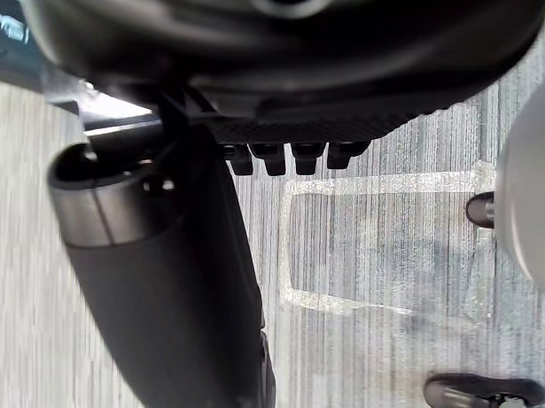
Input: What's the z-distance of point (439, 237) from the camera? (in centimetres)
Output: 49.8 cm, roughly.
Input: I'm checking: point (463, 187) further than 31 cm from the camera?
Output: Yes.
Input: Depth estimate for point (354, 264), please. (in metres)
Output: Close to 0.565 m.
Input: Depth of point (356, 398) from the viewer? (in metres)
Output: The depth is 0.544 m.
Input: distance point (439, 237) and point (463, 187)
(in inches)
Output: It's about 4.0 in.
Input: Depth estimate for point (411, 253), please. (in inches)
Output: 20.4 in or so.
